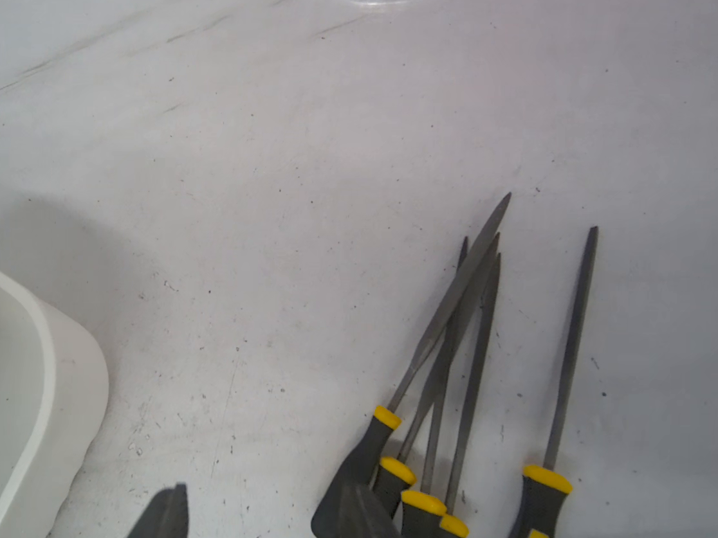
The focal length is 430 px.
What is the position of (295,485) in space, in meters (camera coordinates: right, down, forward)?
(-0.033, 0.100, 0.213)

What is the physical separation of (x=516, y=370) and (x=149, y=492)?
0.636ft

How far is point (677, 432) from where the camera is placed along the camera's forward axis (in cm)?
22.1

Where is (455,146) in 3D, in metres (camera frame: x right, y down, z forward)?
(0.051, -0.065, 0.263)

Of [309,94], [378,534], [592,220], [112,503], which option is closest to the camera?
[378,534]

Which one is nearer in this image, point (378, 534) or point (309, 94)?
point (378, 534)

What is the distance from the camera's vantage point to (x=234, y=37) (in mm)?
290

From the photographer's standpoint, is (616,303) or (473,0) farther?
(473,0)

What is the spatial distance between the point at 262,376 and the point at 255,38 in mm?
212

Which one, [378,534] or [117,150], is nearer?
[378,534]

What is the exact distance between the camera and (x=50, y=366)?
161 mm

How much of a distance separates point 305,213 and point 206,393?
0.363 ft

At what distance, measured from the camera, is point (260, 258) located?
246mm

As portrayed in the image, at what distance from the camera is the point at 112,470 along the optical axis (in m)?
0.212

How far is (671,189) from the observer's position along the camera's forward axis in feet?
0.832

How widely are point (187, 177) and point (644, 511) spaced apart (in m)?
0.275

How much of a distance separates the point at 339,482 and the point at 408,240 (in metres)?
0.121

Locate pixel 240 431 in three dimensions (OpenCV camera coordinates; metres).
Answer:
(-0.063, 0.080, 0.219)

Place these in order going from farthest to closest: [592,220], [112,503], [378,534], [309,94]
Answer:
[309,94], [592,220], [112,503], [378,534]

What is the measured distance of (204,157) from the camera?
0.265 metres

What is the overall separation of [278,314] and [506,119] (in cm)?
16.4

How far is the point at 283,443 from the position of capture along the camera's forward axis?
0.218m

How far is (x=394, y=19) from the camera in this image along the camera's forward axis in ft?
0.949
